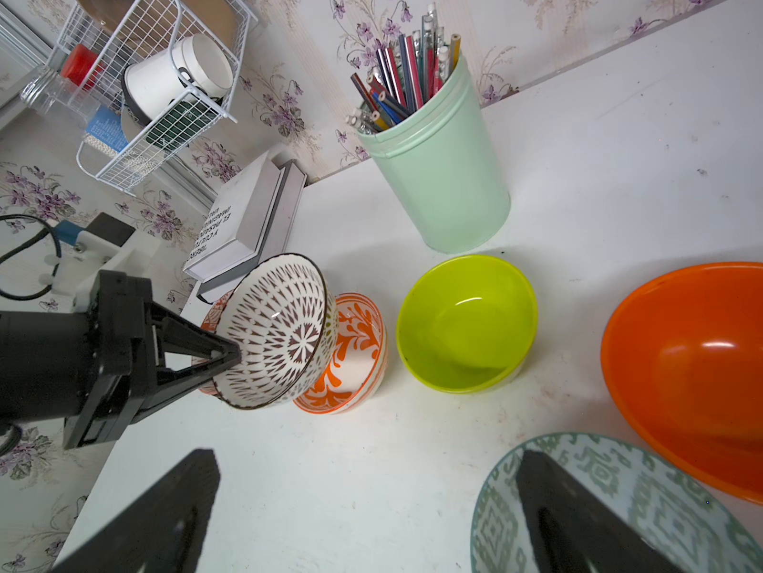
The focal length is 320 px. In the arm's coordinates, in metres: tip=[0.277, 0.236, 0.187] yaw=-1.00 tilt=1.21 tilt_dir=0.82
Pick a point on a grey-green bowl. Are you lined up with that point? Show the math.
Grey-green bowl: at (674, 501)
Where the gripper would land, going straight down: (489, 512)
Error right in the picture: about 0.084 m
Error up in the picture: about 0.001 m
Picture right, in the arm's axes = (cos(yaw), sin(yaw)) = (cos(-1.00), sin(-1.00)) = (0.540, -0.841)
Picture up, in the arm's axes = (-sin(yaw), cos(yaw)) = (0.841, 0.540)
Move = error right * picture right + error up * picture up = 0.084 * (0.540, -0.841) + 0.001 * (0.841, 0.540) = (0.046, -0.070) m
Goal = tip + move = (0.277, 0.236) + (0.046, -0.070) = (0.323, 0.166) m
Distance to move = sqrt(0.046^2 + (-0.070)^2) = 0.084 m
Lined up (within 0.02 m)? 0.084 >= 0.02, so no
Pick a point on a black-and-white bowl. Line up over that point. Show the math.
Black-and-white bowl: at (278, 338)
Where the gripper would land, going straight down: (489, 512)
Error right in the picture: about -0.144 m
Error up in the picture: about 0.124 m
Picture right, in the arm's axes = (cos(yaw), sin(yaw)) = (cos(-1.00), sin(-1.00)) = (0.540, -0.841)
Picture up, in the arm's axes = (-sin(yaw), cos(yaw)) = (0.841, 0.540)
Move = error right * picture right + error up * picture up = -0.144 * (0.540, -0.841) + 0.124 * (0.841, 0.540) = (0.027, 0.188) m
Goal = tip + move = (0.277, 0.236) + (0.027, 0.188) = (0.304, 0.424) m
Distance to move = sqrt(0.027^2 + 0.188^2) = 0.190 m
Lined up before moving (within 0.02 m)? 0.190 >= 0.02, so no
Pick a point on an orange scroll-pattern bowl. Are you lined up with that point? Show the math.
Orange scroll-pattern bowl: at (346, 357)
Where the gripper would land, going straight down: (489, 512)
Error right in the picture: about -0.129 m
Error up in the picture: about 0.139 m
Picture right, in the arm's axes = (cos(yaw), sin(yaw)) = (cos(-1.00), sin(-1.00)) = (0.540, -0.841)
Picture up, in the arm's axes = (-sin(yaw), cos(yaw)) = (0.841, 0.540)
Move = error right * picture right + error up * picture up = -0.129 * (0.540, -0.841) + 0.139 * (0.841, 0.540) = (0.047, 0.184) m
Goal = tip + move = (0.277, 0.236) + (0.047, 0.184) = (0.324, 0.420) m
Distance to move = sqrt(0.047^2 + 0.184^2) = 0.190 m
Lined up (within 0.02 m)? 0.190 >= 0.02, so no
